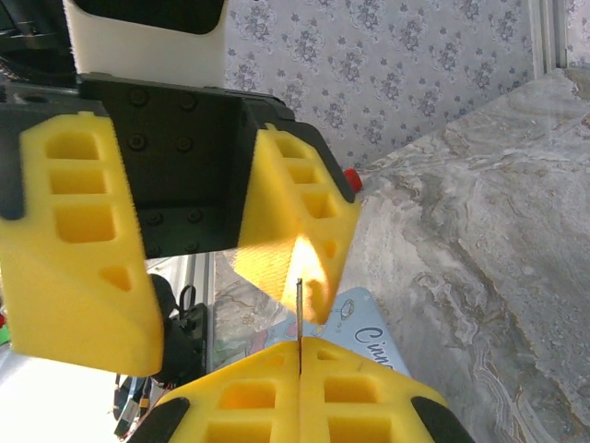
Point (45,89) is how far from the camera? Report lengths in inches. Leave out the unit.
4.2
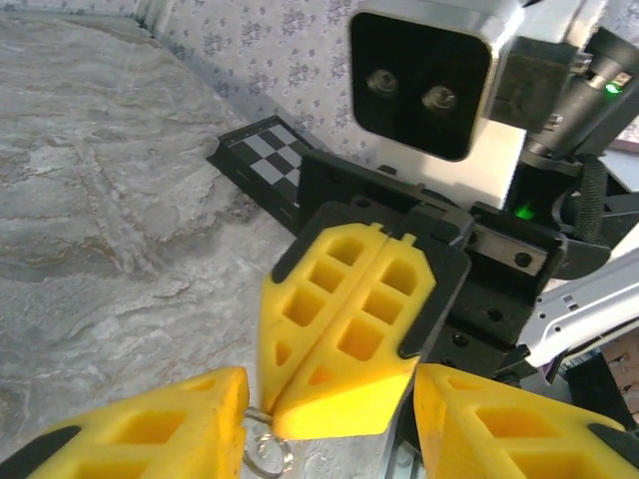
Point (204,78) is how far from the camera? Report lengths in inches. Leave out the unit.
31.1
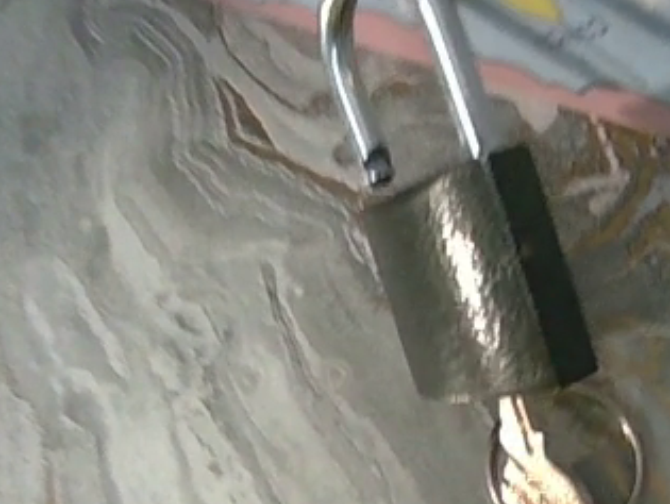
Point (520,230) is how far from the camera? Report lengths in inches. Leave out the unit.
3.6
